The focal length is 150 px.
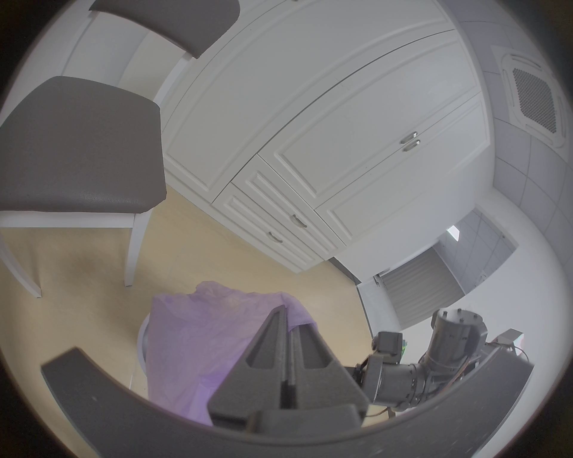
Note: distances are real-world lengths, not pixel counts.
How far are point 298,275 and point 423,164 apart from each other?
1.116 meters

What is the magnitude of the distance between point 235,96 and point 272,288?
969mm

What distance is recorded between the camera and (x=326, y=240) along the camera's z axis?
94.4cm

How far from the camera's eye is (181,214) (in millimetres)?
671

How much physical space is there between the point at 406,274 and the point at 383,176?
627.8 cm

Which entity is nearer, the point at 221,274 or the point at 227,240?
the point at 221,274

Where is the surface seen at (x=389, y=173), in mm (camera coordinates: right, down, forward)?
(519, -284, 667)

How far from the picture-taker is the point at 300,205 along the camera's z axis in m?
0.776

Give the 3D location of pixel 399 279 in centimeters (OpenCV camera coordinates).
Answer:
(439.7, 191.7, 502.6)

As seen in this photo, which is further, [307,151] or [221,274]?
[221,274]

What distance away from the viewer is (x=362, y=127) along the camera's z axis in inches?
20.99

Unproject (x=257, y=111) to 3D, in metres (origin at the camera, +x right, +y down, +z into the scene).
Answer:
(-0.109, -0.456, 0.497)

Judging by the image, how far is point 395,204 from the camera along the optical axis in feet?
2.577

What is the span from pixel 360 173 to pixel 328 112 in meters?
0.316

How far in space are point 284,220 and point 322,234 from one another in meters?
0.253

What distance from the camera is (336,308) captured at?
1380mm

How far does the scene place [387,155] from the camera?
23.82 inches

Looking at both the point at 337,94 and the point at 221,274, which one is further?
the point at 221,274

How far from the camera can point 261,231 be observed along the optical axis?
0.891 m

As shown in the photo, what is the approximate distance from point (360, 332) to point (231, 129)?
85.00 inches

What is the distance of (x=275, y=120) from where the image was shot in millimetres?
524
